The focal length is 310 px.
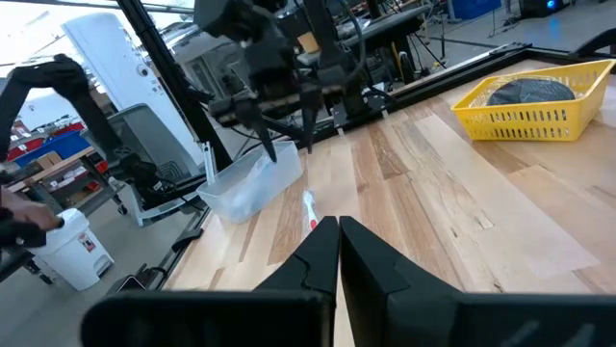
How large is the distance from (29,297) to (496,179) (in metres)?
3.82

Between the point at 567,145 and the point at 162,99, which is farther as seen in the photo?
the point at 162,99

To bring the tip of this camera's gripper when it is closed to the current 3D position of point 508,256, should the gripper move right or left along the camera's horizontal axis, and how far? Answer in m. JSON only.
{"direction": "right", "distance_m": 0.163}

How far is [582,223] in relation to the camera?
26.6 cm

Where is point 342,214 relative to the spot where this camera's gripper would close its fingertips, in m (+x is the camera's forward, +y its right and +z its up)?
(0.325, 0.036, -0.036)

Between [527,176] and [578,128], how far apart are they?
0.09 meters

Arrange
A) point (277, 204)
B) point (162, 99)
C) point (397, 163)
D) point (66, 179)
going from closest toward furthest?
point (397, 163) → point (277, 204) → point (66, 179) → point (162, 99)

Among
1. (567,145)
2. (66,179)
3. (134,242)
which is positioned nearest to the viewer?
(567,145)

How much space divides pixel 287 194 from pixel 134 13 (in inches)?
19.43

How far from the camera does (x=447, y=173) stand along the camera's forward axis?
0.42 m

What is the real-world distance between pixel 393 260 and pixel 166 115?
4.11 m

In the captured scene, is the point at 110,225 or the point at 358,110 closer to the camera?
the point at 358,110

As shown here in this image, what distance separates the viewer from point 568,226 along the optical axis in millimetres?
268

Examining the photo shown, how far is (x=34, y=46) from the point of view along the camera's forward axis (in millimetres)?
3467

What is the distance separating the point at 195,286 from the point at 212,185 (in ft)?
0.72

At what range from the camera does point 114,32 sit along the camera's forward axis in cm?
337.1

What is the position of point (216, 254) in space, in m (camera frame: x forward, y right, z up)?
(0.486, -0.144, -0.124)

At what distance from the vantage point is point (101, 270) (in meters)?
2.62

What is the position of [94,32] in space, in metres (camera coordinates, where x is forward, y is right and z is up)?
(3.314, -2.293, 1.532)

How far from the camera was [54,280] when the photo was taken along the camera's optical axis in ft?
9.49

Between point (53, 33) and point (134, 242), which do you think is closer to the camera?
point (134, 242)

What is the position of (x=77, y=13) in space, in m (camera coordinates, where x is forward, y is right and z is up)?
(3.465, -2.591, 1.807)

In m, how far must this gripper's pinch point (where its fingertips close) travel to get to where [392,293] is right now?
0.05

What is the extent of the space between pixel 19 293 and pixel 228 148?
355.0 cm

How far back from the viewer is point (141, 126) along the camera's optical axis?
184.3 centimetres

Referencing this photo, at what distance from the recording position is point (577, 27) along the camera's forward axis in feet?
9.31

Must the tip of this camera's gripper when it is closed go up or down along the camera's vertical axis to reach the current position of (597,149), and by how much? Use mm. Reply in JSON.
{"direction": "up", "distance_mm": 46}
